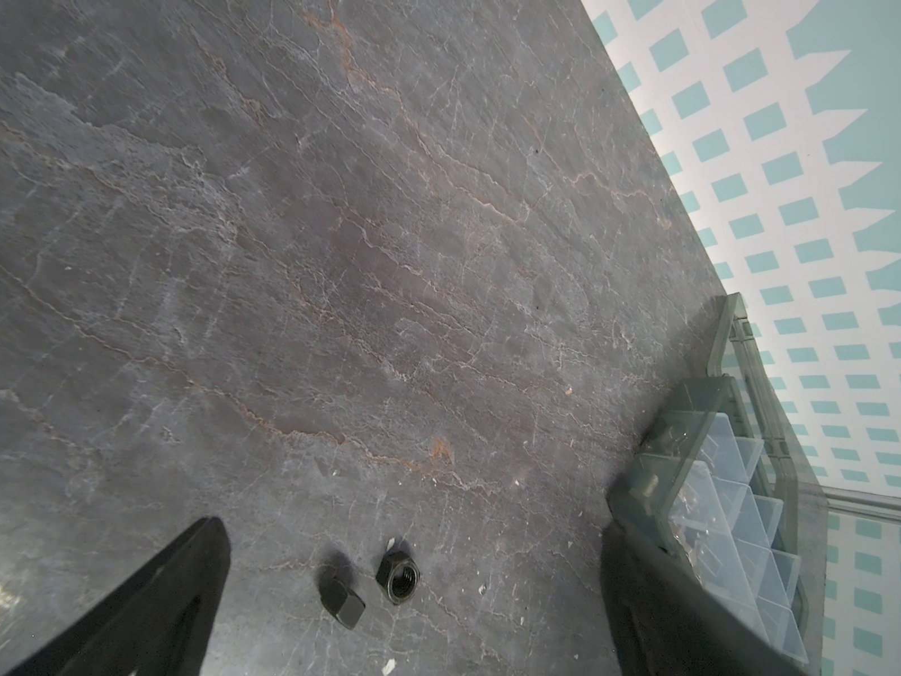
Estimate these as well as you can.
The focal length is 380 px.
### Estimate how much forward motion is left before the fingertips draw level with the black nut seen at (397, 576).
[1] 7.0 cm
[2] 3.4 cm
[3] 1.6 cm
1

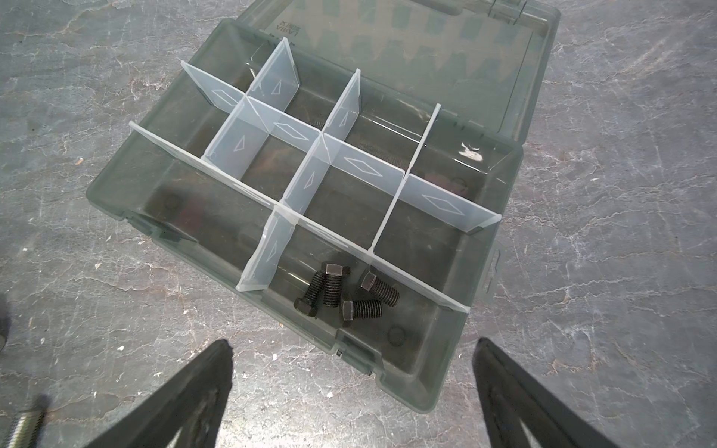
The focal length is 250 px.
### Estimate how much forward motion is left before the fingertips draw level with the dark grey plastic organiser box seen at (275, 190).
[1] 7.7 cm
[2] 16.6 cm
2

